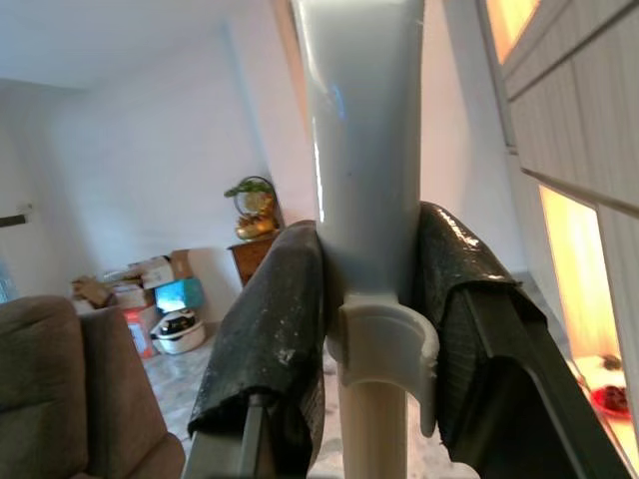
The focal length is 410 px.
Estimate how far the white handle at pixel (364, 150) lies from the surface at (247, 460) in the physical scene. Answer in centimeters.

Around 7.0 cm.

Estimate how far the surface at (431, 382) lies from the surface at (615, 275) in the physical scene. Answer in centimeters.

Around 113.4 cm.

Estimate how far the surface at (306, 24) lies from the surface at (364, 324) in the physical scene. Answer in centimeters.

Around 5.5 cm.

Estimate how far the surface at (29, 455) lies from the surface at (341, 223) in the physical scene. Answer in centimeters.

Around 109.1 cm.

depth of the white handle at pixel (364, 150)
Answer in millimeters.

73 mm or so.

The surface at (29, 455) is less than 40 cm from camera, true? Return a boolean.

false

